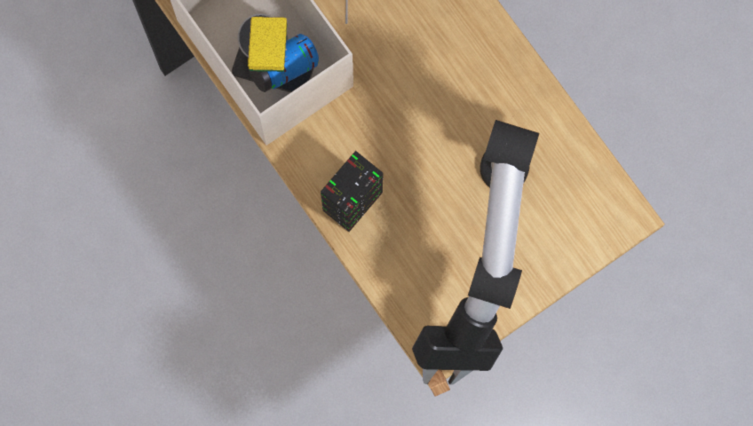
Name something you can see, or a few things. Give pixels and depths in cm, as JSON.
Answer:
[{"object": "jar", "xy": [294, 67], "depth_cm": 348.0}, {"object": "box", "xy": [352, 191], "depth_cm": 340.2}]

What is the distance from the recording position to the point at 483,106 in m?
3.617

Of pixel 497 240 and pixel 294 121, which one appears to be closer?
pixel 497 240

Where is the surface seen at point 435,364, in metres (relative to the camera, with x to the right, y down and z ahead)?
(0.101, 0.260, 3.290)

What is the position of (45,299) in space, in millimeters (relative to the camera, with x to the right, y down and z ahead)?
(-770, 202, 4459)

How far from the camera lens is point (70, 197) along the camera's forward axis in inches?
177.43

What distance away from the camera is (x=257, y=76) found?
11.426 feet

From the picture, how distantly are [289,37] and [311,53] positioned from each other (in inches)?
6.38

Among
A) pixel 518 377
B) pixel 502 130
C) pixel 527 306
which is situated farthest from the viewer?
pixel 518 377

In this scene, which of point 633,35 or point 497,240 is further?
point 633,35

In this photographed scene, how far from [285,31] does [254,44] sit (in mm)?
62

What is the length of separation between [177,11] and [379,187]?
499 millimetres

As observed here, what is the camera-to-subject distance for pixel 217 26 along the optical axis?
3643 mm

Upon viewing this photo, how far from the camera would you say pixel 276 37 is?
345.4cm

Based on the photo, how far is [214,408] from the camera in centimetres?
441.1

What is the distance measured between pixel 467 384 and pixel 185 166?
0.839 m

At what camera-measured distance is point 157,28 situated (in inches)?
166.51

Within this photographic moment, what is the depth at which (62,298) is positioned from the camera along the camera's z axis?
4460 mm
